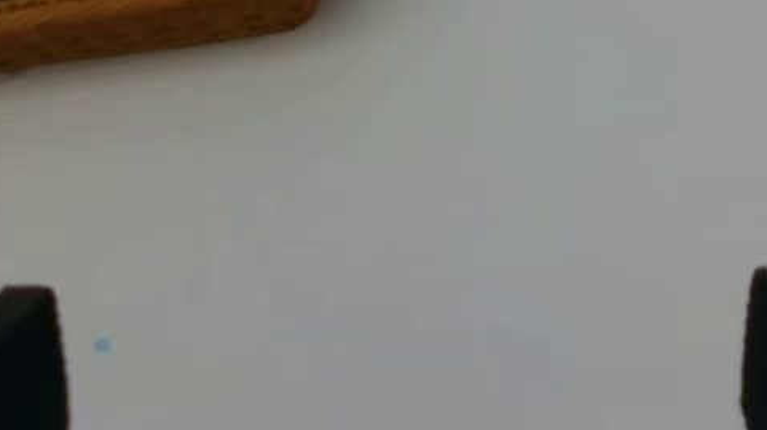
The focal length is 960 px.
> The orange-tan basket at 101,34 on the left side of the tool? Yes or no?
yes
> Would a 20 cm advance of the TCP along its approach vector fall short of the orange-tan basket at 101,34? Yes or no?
yes
